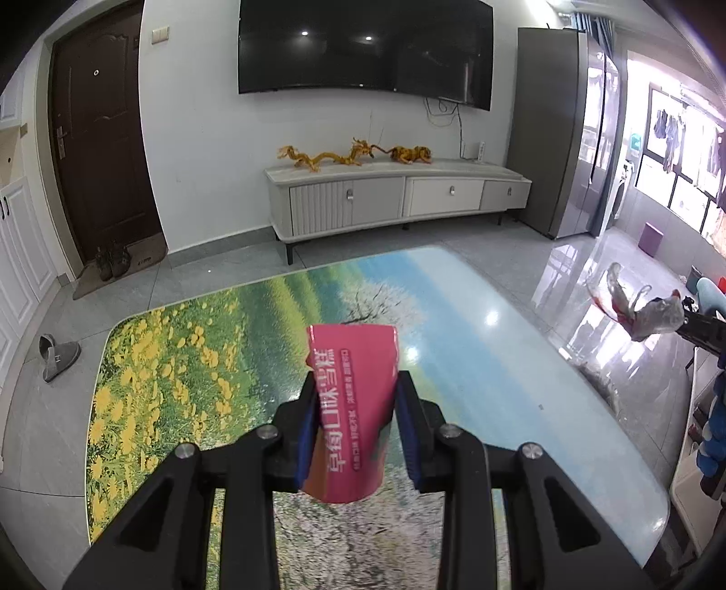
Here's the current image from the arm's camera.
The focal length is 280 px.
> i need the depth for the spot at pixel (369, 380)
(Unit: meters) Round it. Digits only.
0.10
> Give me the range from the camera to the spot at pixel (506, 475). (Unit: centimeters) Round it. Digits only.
6
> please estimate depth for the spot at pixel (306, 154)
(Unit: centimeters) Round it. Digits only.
125
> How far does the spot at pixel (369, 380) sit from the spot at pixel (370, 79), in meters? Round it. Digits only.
1.51
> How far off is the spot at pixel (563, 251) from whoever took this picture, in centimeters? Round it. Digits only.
161
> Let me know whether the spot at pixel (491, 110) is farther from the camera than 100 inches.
no
